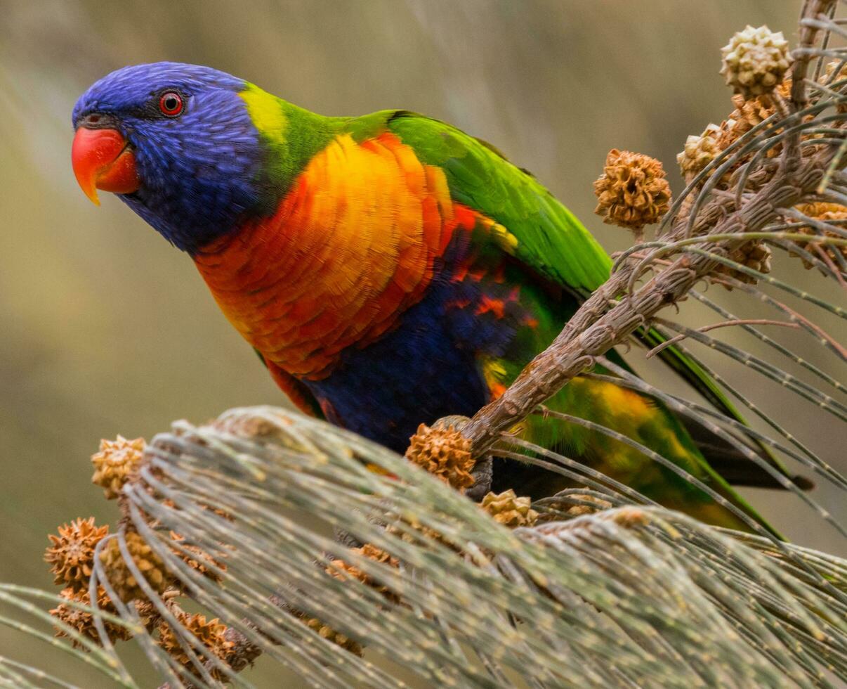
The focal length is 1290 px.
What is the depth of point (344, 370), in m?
0.515
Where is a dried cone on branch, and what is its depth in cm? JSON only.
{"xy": [632, 190], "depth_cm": 36.4}
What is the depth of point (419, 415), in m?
0.529
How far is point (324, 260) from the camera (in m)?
0.475
